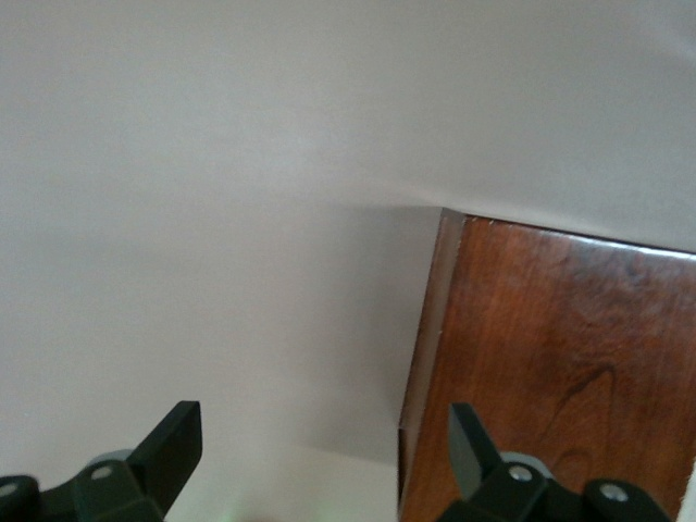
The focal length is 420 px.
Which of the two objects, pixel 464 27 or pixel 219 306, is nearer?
pixel 464 27

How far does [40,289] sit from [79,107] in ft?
0.985

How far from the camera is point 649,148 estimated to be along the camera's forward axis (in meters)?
0.546

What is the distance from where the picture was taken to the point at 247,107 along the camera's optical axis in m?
0.598

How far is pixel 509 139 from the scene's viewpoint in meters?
0.564

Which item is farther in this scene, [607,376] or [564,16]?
[564,16]

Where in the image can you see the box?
(566, 371)

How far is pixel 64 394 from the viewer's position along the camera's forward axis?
70.9 centimetres

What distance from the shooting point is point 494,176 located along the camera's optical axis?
574 mm

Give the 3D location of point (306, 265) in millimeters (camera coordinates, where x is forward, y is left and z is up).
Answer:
(625, 67, 0)

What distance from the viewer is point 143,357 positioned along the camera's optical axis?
2.233ft

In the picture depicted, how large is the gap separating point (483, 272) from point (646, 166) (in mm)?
342

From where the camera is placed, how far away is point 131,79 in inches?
24.02

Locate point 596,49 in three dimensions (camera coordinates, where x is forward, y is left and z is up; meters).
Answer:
(0.535, -0.314, 0.277)

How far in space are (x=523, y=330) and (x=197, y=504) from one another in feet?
2.089

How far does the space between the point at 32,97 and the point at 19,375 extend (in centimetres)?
45.8

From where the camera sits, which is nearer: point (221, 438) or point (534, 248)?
point (534, 248)

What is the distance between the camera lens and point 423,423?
0.418 m
